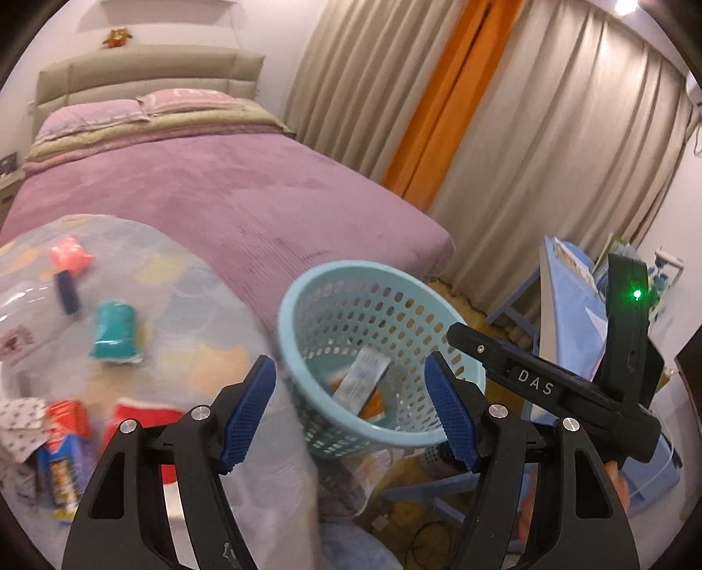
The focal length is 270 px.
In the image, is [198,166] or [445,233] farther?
[445,233]

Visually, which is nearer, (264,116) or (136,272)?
(136,272)

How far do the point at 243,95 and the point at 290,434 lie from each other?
2.424 metres

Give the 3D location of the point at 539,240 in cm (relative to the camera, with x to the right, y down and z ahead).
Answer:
(114.9, -30.7, 133.5)

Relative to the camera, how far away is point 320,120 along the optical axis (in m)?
1.967

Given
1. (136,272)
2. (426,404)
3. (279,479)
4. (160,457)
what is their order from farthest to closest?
(426,404), (136,272), (279,479), (160,457)

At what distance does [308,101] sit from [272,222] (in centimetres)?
196.1

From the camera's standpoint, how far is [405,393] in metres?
0.444

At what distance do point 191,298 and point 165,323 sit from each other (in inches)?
1.50

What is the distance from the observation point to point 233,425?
0.070m

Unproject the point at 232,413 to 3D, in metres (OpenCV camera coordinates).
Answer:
(-0.038, 0.039, 0.074)

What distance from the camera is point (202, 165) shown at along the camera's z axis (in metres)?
0.870

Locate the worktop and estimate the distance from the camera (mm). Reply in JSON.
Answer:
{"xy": [184, 280], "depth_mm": 236}

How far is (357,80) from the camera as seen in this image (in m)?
1.630

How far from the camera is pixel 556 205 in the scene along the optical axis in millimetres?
1192

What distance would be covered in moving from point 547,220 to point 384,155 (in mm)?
1179

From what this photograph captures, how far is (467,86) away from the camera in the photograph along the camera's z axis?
48.56 inches

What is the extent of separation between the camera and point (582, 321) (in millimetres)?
538
